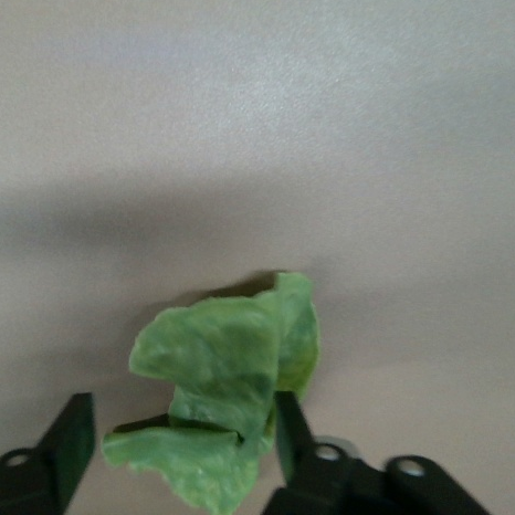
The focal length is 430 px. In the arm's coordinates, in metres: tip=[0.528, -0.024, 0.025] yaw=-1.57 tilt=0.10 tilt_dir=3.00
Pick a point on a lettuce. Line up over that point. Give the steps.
Lettuce: pixel (227, 382)
Spot straight below the gripper: (185, 400)
Gap right in the picture ≈ 0.016 m
Gap up in the picture ≈ 0.011 m
Picture right, in the arm's axes = (cos(yaw), sin(yaw)) = (cos(-1.57), sin(-1.57)) = (0.001, -1.000)
Picture up, in the arm's axes = (-sin(yaw), cos(yaw)) = (1.000, 0.001)
Move = gap right × picture right + gap up × picture up = 0.016 × (0.001, -1.000) + 0.011 × (1.000, 0.001) = (0.011, -0.016) m
Target = tip + move = (0.528, -0.024) + (0.011, -0.016) = (0.539, -0.040) m
Length of the move = √(0.011² + (-0.016)²) = 0.019 m
Lined up before the move (within 0.02 m)? 0.019 < 0.02, so yes
